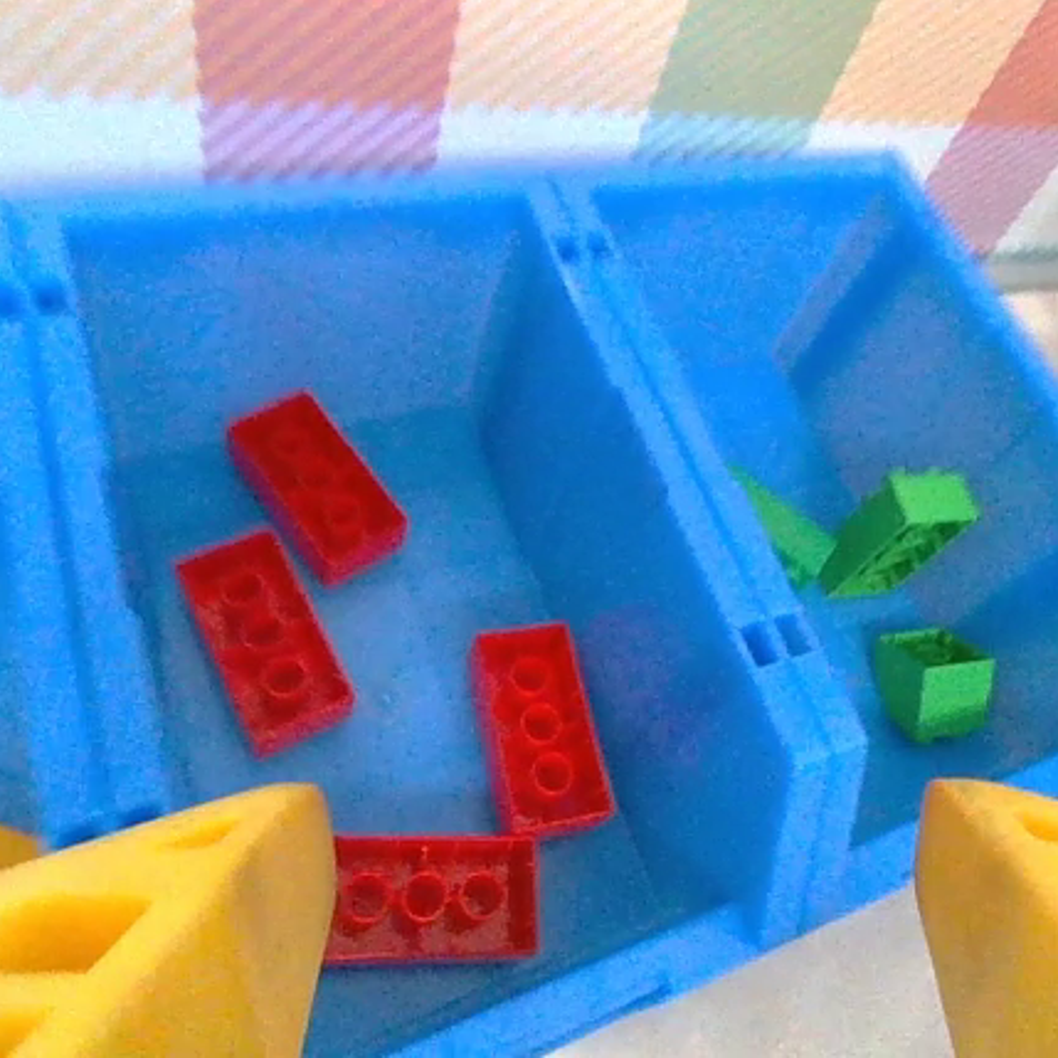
object width the sorted greens at (930, 684) (mm):
41
range to the bin at (654, 590) (mm):
277
